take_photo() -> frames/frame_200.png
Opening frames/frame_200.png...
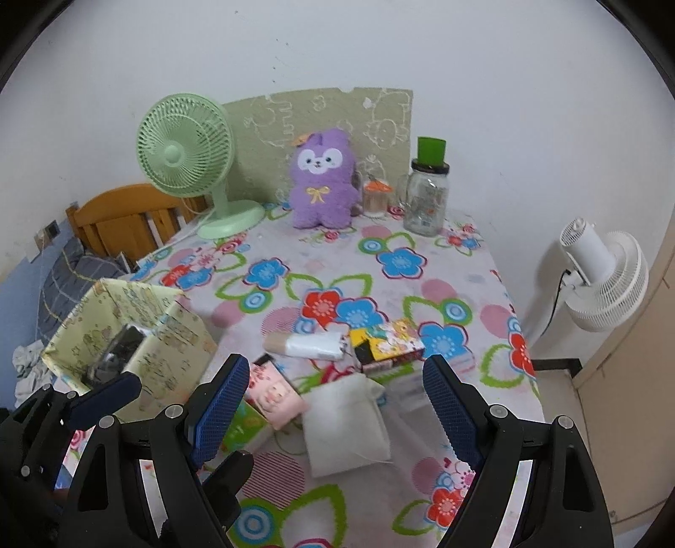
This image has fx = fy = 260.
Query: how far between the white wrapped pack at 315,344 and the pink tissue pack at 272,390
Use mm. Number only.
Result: 69
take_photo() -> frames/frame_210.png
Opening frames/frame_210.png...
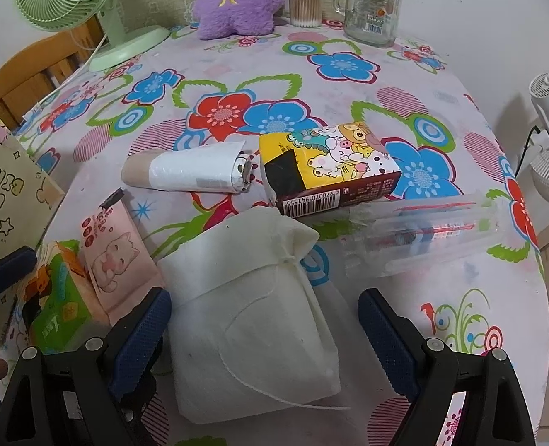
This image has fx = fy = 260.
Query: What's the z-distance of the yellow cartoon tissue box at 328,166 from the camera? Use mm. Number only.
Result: 131
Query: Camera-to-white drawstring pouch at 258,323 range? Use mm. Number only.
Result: 90
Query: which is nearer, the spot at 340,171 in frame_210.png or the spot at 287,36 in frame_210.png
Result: spot at 340,171 in frame_210.png
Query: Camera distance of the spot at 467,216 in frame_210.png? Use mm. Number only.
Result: 114
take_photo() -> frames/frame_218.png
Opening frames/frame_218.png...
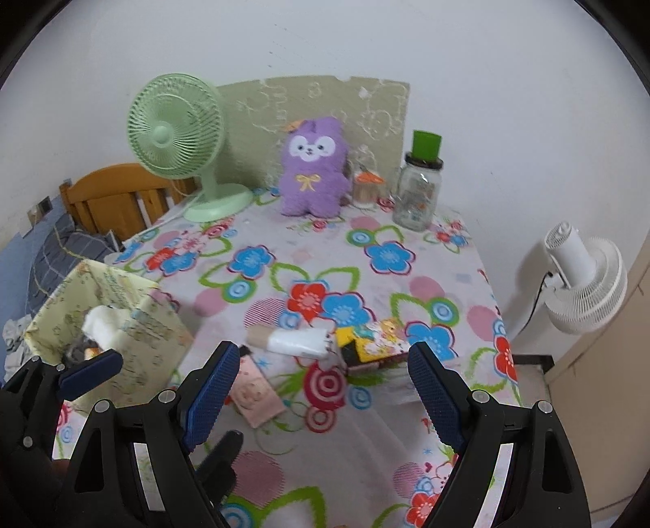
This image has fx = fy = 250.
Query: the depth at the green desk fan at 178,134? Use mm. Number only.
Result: 320
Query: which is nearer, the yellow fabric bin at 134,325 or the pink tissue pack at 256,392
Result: yellow fabric bin
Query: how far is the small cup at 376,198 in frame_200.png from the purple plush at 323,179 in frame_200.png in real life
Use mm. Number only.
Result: 119
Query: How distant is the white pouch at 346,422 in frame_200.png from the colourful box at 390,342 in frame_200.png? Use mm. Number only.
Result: 100
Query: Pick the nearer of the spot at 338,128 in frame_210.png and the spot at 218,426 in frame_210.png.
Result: spot at 218,426 in frame_210.png
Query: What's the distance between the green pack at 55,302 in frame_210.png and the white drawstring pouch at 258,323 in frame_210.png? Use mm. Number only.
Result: 109
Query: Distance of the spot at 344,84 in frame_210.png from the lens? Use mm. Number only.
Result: 218
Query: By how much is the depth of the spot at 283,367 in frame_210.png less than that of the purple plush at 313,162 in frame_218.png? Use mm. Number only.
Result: 356
